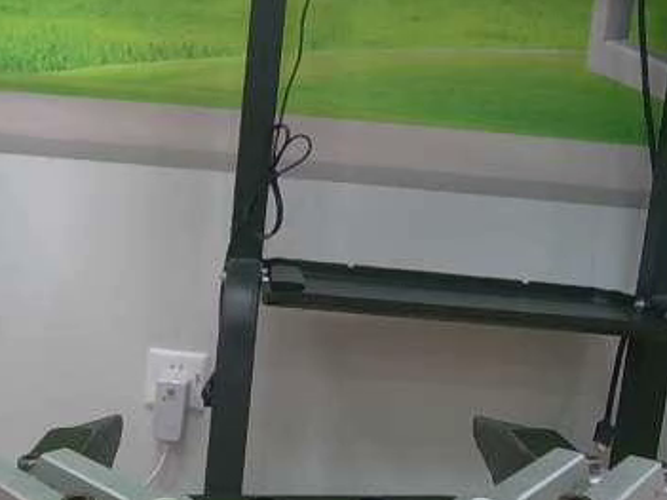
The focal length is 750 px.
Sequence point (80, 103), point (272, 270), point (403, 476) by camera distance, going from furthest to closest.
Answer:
point (403, 476) → point (80, 103) → point (272, 270)

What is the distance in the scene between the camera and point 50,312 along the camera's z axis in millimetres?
1024

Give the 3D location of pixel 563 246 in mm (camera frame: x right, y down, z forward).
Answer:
(315, -5, 1063)

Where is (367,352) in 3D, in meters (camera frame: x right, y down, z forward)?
(0.046, 0.145, 1.060)

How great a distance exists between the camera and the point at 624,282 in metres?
1.077

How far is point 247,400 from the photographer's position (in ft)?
2.521

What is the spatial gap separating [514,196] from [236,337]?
0.471m

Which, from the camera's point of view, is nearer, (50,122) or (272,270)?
(272,270)

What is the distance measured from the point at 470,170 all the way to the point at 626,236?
0.778 ft

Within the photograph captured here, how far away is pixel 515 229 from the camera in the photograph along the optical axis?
105.5 centimetres

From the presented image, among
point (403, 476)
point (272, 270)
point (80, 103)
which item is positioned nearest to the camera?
point (272, 270)

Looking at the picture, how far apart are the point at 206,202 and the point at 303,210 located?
135 millimetres

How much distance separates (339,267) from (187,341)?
249mm

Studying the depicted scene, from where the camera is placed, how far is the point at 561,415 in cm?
108.8

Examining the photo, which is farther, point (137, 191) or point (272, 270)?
point (137, 191)

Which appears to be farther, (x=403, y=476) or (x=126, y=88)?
(x=403, y=476)

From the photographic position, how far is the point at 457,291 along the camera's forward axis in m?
0.870

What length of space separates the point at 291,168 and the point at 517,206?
318mm

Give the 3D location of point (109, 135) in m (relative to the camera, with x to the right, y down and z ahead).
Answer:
(-0.310, -0.158, 1.002)

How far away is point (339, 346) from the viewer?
3.467ft

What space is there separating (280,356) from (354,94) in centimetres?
37.9

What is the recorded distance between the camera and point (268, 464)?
1.071m

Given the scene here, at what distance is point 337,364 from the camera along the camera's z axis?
1.059 meters
